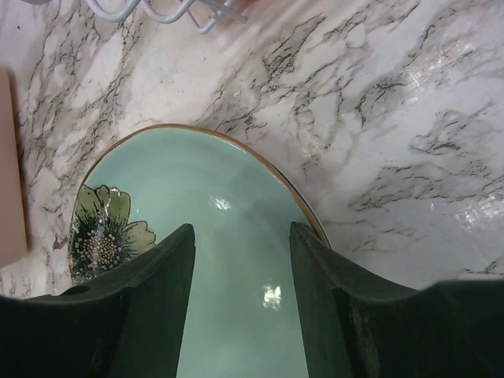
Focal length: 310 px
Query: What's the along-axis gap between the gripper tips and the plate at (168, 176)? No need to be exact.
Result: 5 centimeters
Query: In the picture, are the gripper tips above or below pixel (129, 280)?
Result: Above
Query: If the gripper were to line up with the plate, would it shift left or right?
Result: Left
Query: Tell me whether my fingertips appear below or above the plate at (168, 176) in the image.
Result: Below
